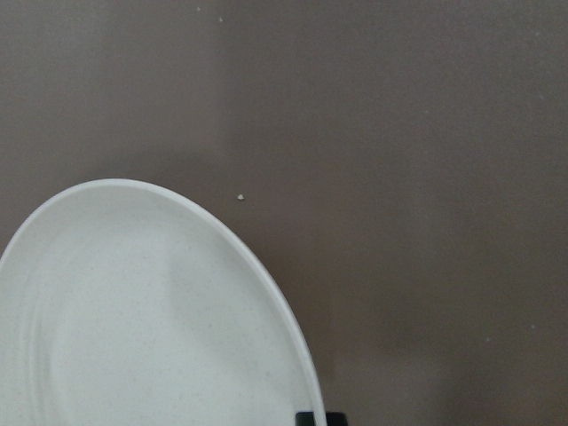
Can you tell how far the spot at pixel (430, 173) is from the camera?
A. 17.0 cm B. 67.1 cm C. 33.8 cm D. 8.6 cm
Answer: A
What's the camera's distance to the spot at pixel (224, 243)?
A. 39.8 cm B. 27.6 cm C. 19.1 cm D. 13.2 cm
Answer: C
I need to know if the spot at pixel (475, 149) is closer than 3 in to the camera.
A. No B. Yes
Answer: A
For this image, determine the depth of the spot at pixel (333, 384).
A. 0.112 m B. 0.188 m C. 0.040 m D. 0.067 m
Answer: B
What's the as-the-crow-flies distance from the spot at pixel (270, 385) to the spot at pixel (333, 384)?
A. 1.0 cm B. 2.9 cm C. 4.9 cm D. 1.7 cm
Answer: B
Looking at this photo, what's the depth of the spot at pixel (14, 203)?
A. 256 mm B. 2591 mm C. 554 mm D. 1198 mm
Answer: A
